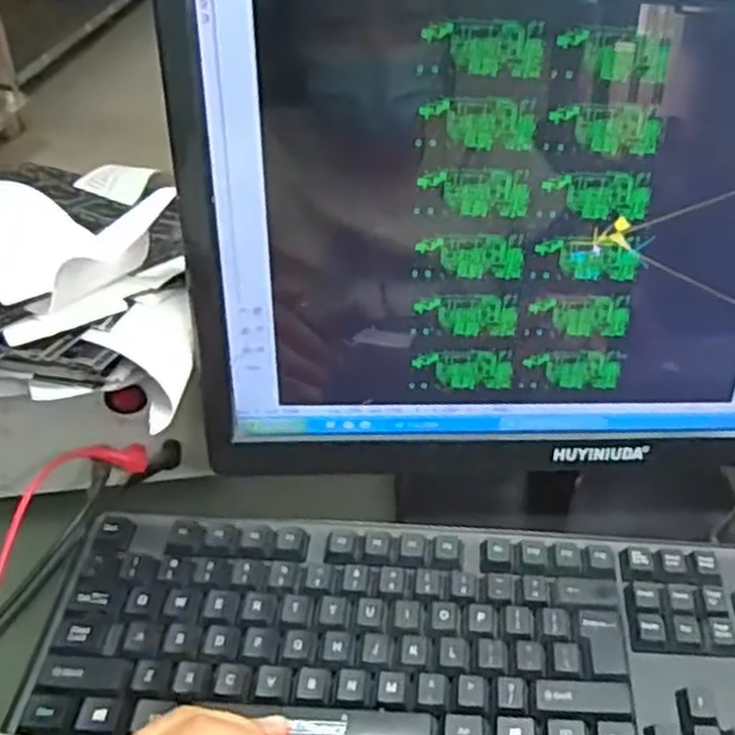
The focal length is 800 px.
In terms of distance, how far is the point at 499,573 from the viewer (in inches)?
16.86

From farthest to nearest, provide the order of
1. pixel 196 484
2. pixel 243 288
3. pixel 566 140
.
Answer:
pixel 196 484 > pixel 243 288 > pixel 566 140

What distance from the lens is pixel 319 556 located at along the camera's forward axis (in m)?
0.440

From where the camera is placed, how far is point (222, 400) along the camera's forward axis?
44.1cm

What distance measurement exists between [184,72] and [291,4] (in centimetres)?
49.0

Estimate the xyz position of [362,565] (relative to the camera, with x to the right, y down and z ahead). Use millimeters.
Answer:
(-1, 107, 433)

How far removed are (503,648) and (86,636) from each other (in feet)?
0.668

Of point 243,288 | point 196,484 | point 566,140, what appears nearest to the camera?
point 566,140

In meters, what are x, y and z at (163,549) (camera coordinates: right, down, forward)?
(-0.107, 0.098, 0.447)

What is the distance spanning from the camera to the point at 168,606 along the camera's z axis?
1.383ft

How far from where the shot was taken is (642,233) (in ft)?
1.291

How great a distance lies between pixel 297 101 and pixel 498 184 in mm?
518

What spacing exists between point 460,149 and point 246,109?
98mm

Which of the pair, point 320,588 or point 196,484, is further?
point 196,484

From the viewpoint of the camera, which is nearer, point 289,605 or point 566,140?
point 566,140

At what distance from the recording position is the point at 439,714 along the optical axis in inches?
14.82

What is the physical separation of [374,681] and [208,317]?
7.76 inches

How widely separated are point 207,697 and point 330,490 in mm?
220

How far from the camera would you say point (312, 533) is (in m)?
0.453

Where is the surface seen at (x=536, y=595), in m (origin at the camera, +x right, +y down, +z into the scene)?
(0.091, 0.121, 0.418)

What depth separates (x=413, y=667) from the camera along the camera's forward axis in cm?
39.2

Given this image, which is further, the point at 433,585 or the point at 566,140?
the point at 433,585

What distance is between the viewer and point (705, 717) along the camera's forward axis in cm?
37.0
